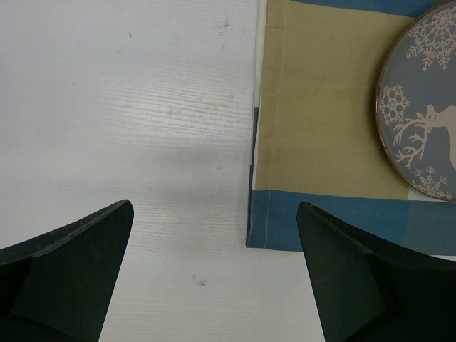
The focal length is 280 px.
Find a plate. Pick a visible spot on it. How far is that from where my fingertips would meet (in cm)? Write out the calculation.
Where the fingertips would meet: pixel (214, 207), depth: about 14.9 cm
Plate: pixel (415, 103), depth: about 29.6 cm
Ahead = object depth - fingertip depth = 29.6 - 14.9 = 14.7 cm
Right of the fingertips: about 21.1 cm
Down from the fingertips: about -9.4 cm
Straight-line distance = sqrt(ahead^2 + right^2 + down^2) = sqrt(14.7^2 + 21.1^2 + (-9.4)^2) = 27.4 cm
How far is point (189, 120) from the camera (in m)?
0.285
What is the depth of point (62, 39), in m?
0.266
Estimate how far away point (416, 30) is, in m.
0.278
